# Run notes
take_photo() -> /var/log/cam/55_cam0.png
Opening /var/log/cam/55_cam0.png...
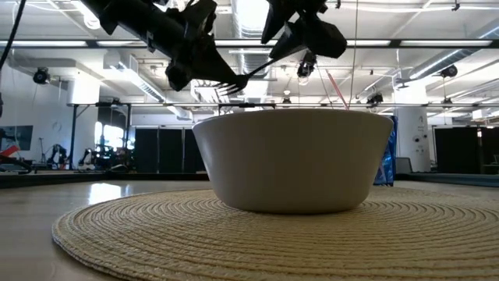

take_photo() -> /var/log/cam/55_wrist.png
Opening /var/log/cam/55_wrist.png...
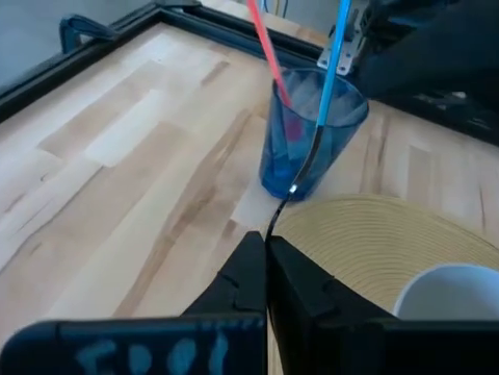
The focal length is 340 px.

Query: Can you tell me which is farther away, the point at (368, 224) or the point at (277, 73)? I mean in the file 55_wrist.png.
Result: the point at (368, 224)
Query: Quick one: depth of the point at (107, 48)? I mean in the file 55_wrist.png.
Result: 0.480 m
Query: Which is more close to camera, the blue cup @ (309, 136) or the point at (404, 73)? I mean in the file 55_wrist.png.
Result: the point at (404, 73)
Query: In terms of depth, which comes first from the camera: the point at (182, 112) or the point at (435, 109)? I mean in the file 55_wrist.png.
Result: the point at (182, 112)
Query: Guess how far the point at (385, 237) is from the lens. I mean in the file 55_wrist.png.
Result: 0.356 m
